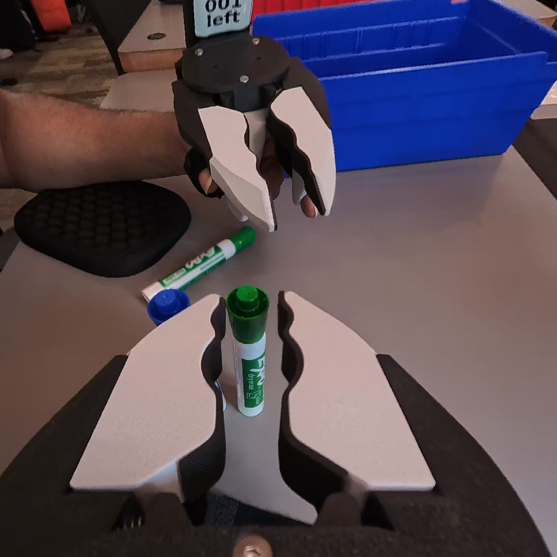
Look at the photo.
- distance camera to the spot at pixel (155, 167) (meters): 0.35
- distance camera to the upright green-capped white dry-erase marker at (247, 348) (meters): 0.16
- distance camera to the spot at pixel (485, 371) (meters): 0.25
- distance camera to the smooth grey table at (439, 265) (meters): 0.32
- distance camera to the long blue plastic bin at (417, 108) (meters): 0.37
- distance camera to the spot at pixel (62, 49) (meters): 3.32
